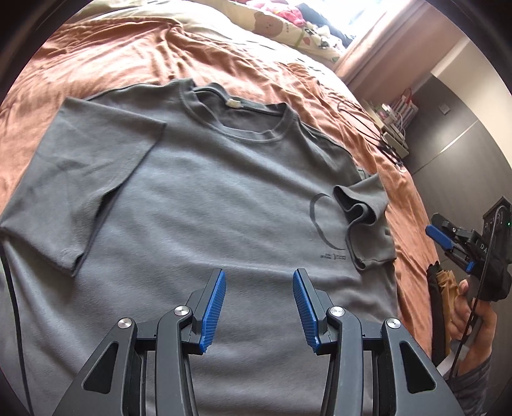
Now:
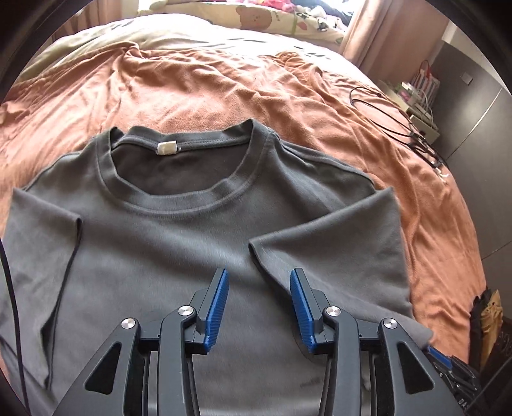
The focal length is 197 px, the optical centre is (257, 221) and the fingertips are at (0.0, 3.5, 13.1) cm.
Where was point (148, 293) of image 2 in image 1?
[222, 178]
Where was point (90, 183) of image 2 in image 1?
[173, 106]
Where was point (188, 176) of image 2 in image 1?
[247, 123]
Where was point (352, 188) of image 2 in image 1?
[338, 154]
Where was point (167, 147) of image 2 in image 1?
[233, 103]
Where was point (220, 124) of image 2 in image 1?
[263, 101]
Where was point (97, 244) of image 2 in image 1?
[178, 144]
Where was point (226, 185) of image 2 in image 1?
[270, 133]
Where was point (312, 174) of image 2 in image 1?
[315, 141]
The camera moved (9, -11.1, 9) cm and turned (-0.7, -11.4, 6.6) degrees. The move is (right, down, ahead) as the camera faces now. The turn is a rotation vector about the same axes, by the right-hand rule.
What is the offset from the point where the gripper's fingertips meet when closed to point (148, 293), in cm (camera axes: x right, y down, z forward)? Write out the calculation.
In image 1: (222, 178)
Lens distortion: too large to triangulate
Estimated depth ≈ 13.6 cm
Right of the camera ≈ -8.9 cm
Down from the camera ≈ 5.9 cm
From the fingertips = (right, down, depth) - fingertips = (-8.9, 5.9, 13.6) - (0.0, 3.5, 13.1) = (-8.9, 2.4, 0.5) cm
Between the fingers? no
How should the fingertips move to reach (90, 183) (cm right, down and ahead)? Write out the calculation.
In image 1: (173, 106)
Lens distortion: too large to triangulate
Estimated depth ≈ 14.7 cm
Right of the camera ≈ -17.4 cm
Down from the camera ≈ -4.0 cm
From the fingertips = (right, down, depth) - fingertips = (-17.4, -4.0, 14.7) - (0.0, 3.5, 13.1) = (-17.4, -7.5, 1.6) cm
Between the fingers? no
